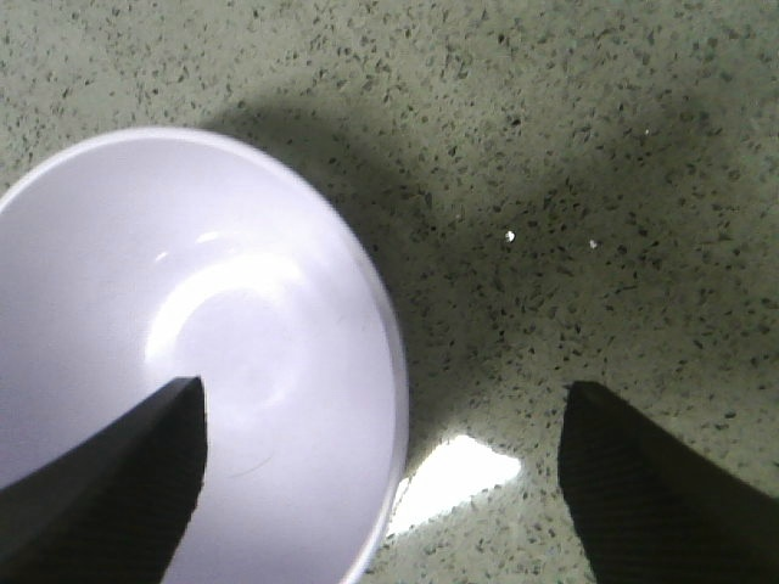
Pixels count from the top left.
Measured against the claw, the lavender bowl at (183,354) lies left.
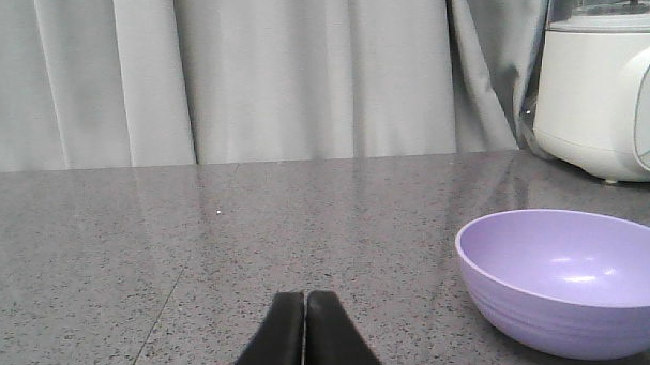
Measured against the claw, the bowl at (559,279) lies right.
